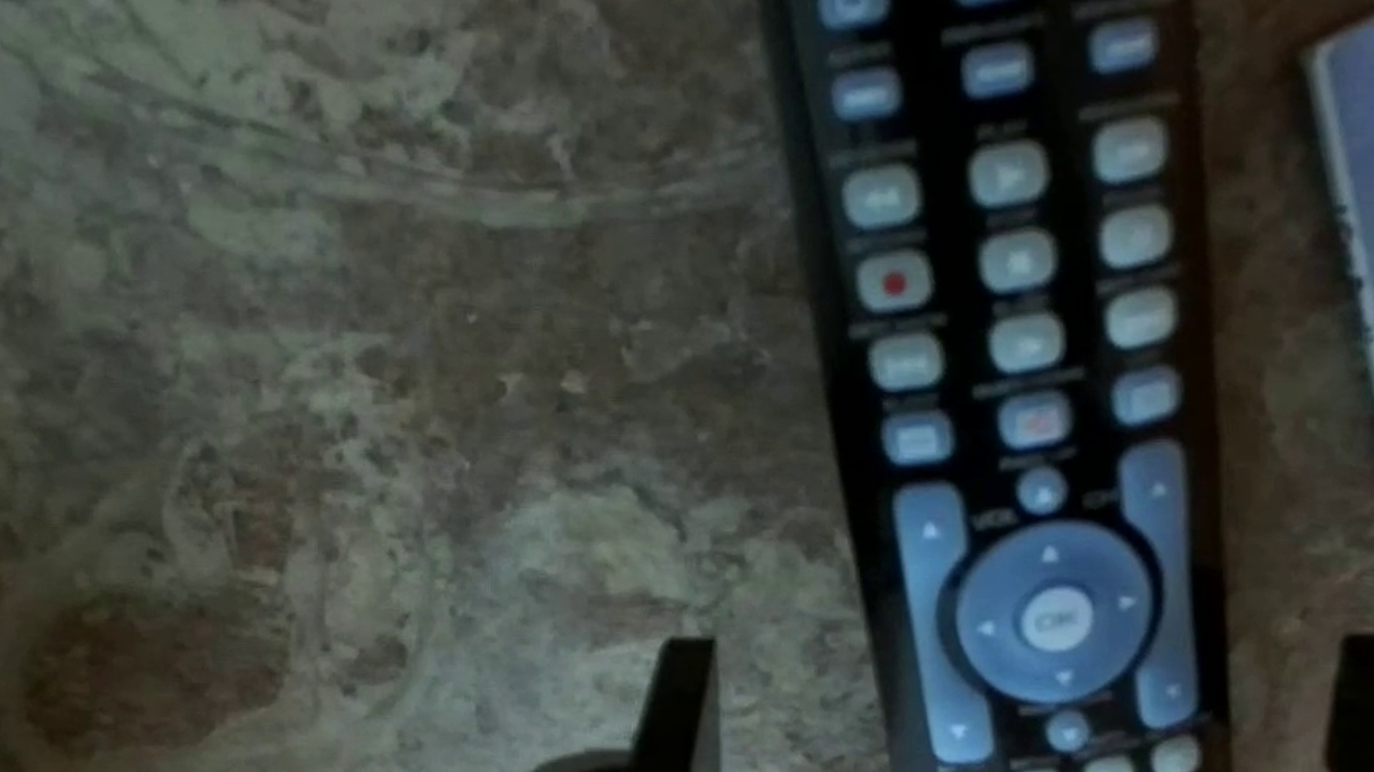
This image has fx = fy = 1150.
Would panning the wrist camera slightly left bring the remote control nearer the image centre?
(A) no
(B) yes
(A)
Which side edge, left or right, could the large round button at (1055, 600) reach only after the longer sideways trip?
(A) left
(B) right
(A)
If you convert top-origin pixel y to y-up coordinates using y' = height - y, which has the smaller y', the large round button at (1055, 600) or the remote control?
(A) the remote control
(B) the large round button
(B)
